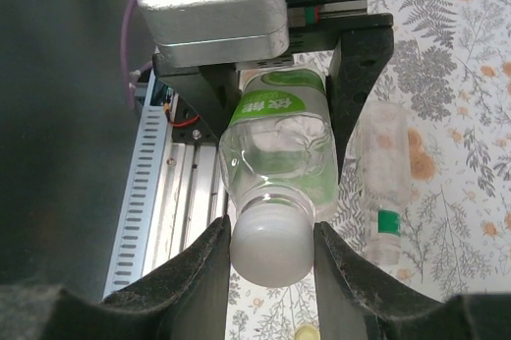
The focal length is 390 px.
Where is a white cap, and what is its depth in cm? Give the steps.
Pixel: (272, 235)
Endpoints: (272, 203), (272, 286)
Size in pixels = 286 - 203 = 83 px
Actual size ~ 3.2 cm
Distance from the camera = focal length * actual size / size in pixels = 390 * 3.2 / 83 = 15.0 cm
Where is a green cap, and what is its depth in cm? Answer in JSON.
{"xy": [388, 219], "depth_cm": 43.8}
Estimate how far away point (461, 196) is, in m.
0.510
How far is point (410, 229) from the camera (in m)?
0.489
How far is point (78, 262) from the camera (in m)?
0.461
